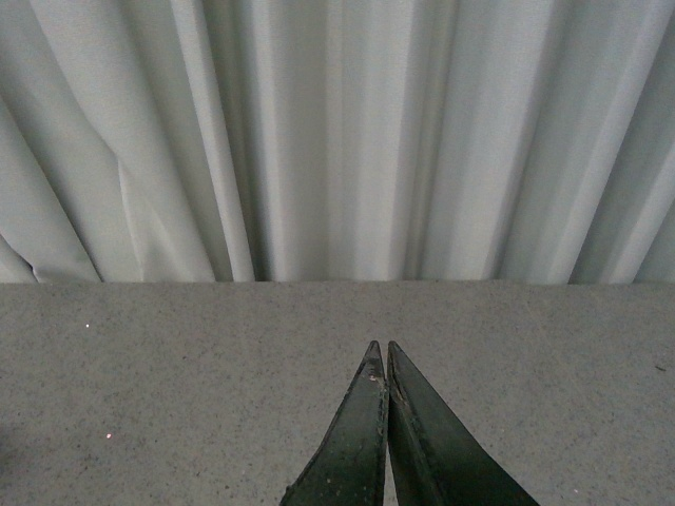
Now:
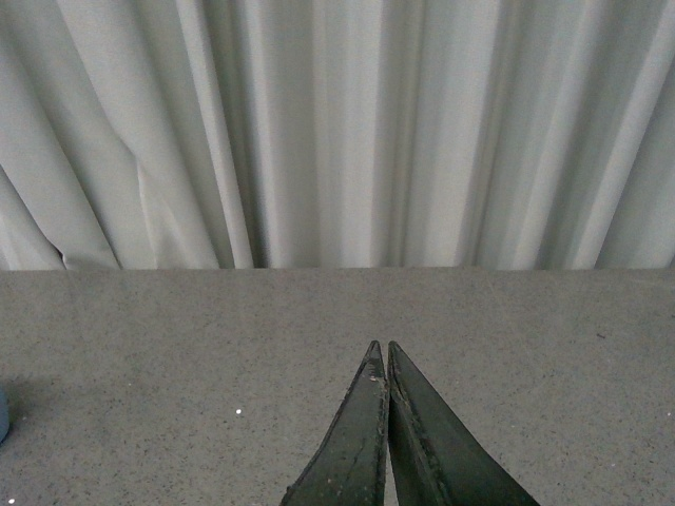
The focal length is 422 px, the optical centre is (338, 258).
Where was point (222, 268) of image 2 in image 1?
[218, 281]
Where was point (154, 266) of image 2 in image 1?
[140, 278]
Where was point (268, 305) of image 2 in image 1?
[273, 328]
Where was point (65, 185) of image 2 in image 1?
[32, 187]
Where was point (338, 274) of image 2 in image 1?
[351, 289]
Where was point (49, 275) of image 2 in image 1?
[16, 290]
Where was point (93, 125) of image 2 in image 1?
[65, 116]
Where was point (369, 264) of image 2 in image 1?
[386, 276]
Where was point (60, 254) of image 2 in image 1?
[29, 266]
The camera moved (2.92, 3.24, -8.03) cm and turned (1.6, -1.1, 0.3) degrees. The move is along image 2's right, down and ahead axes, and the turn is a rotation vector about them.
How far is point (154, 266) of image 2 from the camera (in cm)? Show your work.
In image 1: (140, 278)
Lens distortion: small
Corrected for the turn = (140, 278) rotated by (-1.6, 1.1, -0.3) degrees = (150, 291)
Shift in y = 291 − 266 = 25 px
Pixels from centre = 291 − 258 = 33 px
Depth = (focal length × move down − pixels from centre × move ahead) ÷ shift = (422 × 3.24 − 33 × (-8.03)) ÷ 25 = (1367.28 − (-264.99)) ÷ 25 = 1632.27 ÷ 25 = 65.3 cm
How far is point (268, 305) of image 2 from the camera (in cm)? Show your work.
In image 1: (273, 328)
Lens distortion: small
Corrected for the turn = (273, 328) rotated by (-1.6, 1.1, -0.3) degrees = (281, 340)
Shift in y = 340 − 305 = 35 px
Pixels from centre = 340 − 258 = 82 px
Depth = (focal length × move down − pixels from centre × move ahead) ÷ shift = (422 × 3.24 − 82 × (-8.03)) ÷ 35 = (1367.28 − (-658.46)) ÷ 35 = 2025.74 ÷ 35 = 57.9 cm
